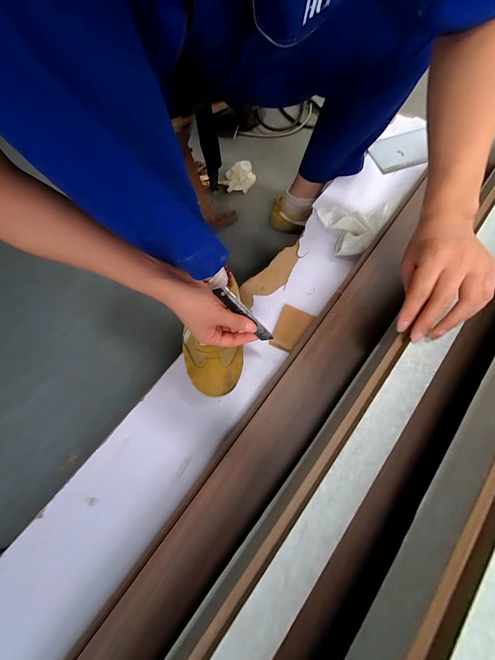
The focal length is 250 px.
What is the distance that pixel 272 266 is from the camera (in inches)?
19.50

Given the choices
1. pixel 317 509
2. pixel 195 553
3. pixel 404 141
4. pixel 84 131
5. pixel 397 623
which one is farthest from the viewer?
pixel 404 141

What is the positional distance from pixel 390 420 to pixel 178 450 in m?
0.31

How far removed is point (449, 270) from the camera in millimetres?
247

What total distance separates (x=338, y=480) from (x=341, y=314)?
22.4 cm

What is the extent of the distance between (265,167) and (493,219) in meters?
0.66

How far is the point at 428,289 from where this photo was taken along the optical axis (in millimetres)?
255

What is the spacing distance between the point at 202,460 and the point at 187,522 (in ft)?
0.32

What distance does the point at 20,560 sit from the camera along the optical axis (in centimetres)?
33.7

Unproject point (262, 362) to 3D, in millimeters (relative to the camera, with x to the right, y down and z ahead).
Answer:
(27, 58, 443)

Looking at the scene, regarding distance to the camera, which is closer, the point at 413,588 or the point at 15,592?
the point at 413,588

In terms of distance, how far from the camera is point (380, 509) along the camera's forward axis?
233 mm

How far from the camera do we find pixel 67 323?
2.222 ft

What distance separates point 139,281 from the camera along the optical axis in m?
0.28

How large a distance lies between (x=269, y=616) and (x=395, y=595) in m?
0.10

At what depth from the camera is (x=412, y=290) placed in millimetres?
266

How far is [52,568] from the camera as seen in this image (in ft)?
1.10

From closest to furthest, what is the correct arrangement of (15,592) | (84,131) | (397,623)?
1. (397,623)
2. (84,131)
3. (15,592)

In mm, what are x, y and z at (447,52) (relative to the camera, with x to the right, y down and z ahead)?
(213, -295, 264)

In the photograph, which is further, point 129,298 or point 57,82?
point 129,298

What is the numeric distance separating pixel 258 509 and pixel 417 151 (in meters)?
0.76

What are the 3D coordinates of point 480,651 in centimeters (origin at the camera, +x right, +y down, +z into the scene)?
(13.3, 18.3, 14.2)

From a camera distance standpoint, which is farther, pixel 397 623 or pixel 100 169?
pixel 100 169
